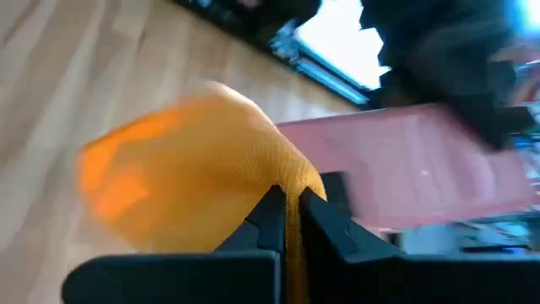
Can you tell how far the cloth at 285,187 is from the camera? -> In camera coordinates, the cloth at 285,187 has a depth of 3.8 in.
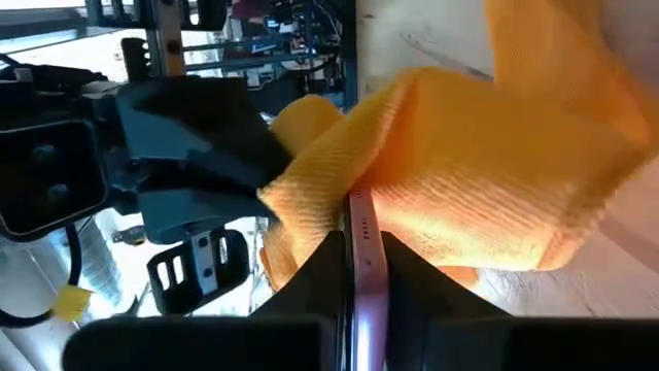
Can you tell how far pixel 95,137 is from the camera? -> In camera coordinates, pixel 95,137 has a depth of 5.8 in.
